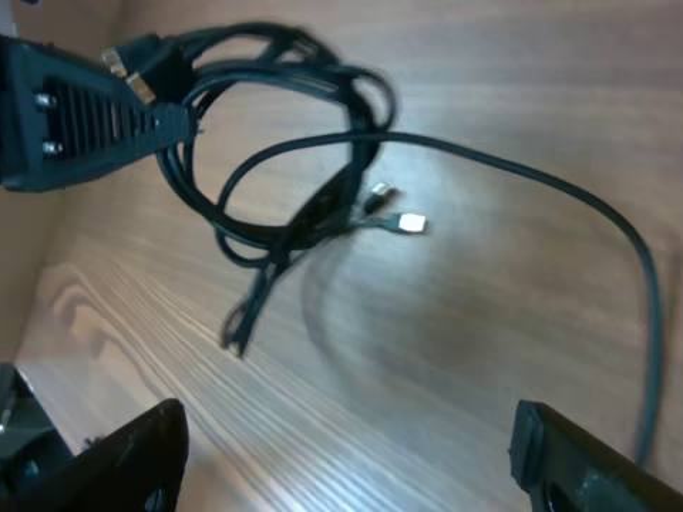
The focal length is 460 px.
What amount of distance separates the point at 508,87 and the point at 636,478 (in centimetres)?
32.5

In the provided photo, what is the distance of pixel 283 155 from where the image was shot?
0.488 meters

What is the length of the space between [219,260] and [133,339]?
0.202m

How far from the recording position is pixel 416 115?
385mm

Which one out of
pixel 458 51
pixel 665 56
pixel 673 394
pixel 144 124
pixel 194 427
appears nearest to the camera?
pixel 144 124

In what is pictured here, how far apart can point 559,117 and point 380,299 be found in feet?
0.615

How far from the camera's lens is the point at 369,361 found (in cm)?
37.2

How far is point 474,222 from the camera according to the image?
0.334 m

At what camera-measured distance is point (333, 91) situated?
0.224 m

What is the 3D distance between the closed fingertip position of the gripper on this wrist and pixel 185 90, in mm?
183

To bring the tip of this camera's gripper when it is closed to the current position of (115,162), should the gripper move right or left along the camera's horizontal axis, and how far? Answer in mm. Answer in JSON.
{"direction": "left", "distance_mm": 109}

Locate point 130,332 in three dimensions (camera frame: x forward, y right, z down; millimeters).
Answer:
(631, -285, 103)

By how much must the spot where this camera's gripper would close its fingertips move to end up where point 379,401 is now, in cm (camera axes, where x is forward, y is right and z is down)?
(26.5, 2.7, 7.9)

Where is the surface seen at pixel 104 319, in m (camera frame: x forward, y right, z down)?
(0.687, -0.347, 0.093)

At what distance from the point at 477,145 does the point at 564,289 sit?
12.5 centimetres

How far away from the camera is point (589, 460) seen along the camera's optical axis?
67mm

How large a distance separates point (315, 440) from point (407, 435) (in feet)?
0.306

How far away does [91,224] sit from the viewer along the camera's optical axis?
779 millimetres

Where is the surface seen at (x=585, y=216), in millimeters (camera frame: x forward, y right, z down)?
(286, 155, -25)

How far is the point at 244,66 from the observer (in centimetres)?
21.5

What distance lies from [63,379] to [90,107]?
682 mm

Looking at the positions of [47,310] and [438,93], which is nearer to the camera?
[438,93]

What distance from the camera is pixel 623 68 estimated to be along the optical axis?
286 millimetres

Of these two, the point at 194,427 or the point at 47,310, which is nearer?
the point at 194,427

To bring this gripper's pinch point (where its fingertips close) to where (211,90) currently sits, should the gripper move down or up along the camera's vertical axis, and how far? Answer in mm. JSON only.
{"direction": "up", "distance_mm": 113}

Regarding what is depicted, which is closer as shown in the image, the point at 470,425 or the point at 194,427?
the point at 470,425

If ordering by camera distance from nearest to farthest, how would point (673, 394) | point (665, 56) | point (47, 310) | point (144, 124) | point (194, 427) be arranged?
point (144, 124) → point (673, 394) → point (665, 56) → point (194, 427) → point (47, 310)
